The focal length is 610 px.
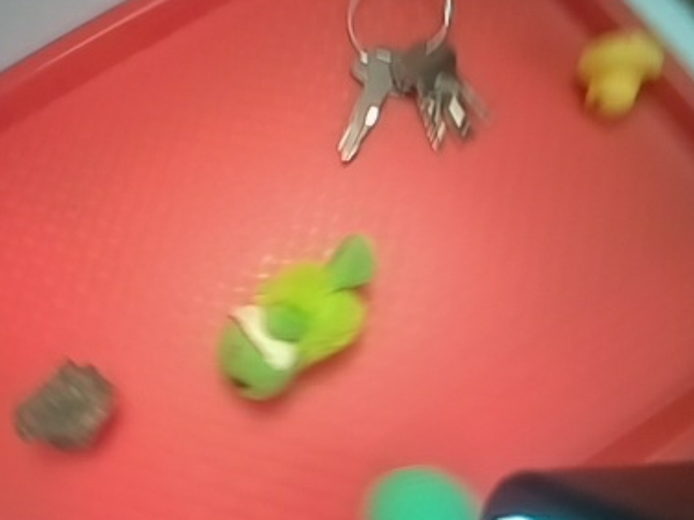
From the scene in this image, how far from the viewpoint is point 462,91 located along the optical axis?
0.950 feet

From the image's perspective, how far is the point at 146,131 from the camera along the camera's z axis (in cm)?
27.7

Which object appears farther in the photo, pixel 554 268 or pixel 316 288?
pixel 554 268

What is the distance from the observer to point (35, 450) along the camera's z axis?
22.9 cm

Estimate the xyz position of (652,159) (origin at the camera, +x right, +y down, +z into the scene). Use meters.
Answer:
(0.134, -0.044, 0.284)

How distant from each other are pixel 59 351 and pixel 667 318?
25.3 centimetres

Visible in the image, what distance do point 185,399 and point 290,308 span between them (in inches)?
2.48

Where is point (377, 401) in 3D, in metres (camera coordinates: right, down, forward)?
(0.013, 0.056, 0.245)

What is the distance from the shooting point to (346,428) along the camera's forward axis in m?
0.24

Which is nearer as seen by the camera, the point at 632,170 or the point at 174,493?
the point at 174,493

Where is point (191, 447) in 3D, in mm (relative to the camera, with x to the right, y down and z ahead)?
(-62, 75, 234)

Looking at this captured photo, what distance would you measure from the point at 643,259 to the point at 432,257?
0.288 ft

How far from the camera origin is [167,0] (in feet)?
0.95

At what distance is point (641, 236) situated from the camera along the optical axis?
27.3 cm

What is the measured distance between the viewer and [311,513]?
230mm

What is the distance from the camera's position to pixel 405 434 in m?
0.24

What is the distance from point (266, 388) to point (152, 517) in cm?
7.3

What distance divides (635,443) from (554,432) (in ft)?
0.10

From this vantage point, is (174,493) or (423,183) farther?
(423,183)

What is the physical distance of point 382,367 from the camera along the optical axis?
0.818 feet

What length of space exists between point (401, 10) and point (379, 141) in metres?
0.07
